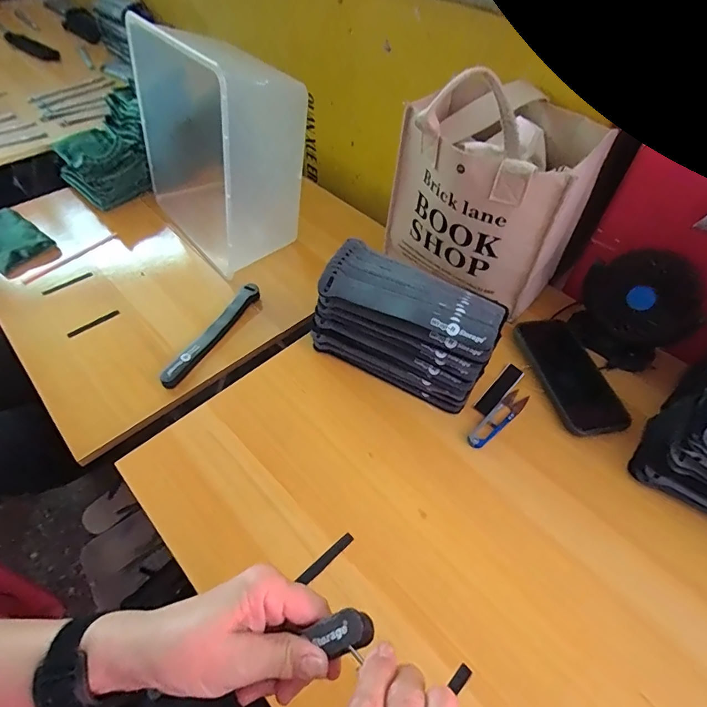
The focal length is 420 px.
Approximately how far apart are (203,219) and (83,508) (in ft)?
2.375

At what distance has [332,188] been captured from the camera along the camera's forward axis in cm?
93.5

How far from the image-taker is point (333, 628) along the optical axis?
0.264 metres

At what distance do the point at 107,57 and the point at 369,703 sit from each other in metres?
1.558

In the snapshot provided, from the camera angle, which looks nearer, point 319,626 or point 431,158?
point 319,626

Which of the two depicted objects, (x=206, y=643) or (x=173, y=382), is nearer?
(x=206, y=643)

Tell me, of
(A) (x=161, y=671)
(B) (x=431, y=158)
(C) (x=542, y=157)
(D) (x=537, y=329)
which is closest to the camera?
(A) (x=161, y=671)

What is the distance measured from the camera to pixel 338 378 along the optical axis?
20.71 inches

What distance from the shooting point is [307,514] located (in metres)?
0.470

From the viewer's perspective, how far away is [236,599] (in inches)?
10.25

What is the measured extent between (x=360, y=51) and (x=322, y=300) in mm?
477

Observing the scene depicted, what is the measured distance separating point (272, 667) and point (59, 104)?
1233 mm

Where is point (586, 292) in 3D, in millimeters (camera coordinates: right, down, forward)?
(300, -79, 542)

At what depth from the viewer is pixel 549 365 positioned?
61.9 cm

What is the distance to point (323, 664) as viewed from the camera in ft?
0.833

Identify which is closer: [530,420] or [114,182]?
[530,420]

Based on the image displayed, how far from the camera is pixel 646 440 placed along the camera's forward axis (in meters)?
0.460

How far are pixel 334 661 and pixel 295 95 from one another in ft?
2.084

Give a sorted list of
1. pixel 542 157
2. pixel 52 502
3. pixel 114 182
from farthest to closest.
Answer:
pixel 52 502 > pixel 114 182 > pixel 542 157

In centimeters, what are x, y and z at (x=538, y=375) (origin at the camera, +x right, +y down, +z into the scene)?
(23.1, 2.7, 52.4)

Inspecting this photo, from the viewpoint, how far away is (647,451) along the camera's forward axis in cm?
44.2

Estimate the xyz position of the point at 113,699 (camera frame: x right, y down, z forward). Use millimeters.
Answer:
(-151, 218, 264)

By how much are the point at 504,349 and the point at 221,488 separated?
1.261 feet
